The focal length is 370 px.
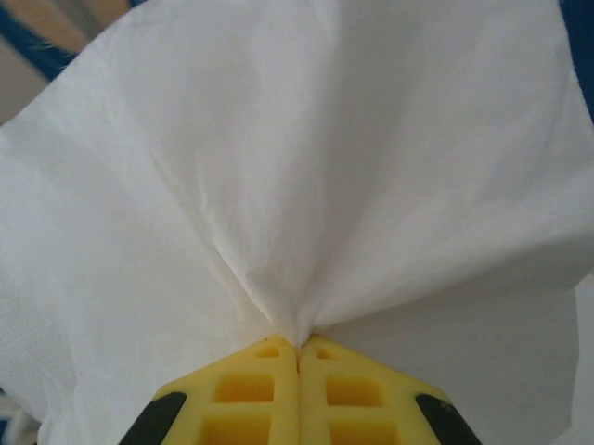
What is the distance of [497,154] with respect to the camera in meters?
0.094

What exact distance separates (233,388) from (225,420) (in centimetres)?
1.3

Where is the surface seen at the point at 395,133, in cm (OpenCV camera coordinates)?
(2.7, -2.4, 9.7)

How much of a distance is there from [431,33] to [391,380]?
0.088 metres

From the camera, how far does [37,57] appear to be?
0.593m

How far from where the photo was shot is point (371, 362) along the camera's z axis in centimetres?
7.5

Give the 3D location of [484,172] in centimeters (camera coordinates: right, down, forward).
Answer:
(4.9, -1.3, 9.4)

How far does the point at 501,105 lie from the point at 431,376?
0.074m

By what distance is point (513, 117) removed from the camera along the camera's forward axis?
0.094 m

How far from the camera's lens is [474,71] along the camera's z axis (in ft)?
0.317

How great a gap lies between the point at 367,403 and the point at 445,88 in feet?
0.266

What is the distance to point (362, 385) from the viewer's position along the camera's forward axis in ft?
0.235

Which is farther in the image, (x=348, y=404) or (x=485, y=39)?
(x=485, y=39)

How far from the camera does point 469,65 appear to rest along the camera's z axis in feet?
0.319

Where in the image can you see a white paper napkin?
[306,167]

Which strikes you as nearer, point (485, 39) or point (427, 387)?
point (427, 387)

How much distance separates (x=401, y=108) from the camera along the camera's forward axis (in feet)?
0.320

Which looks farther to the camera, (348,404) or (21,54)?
(21,54)
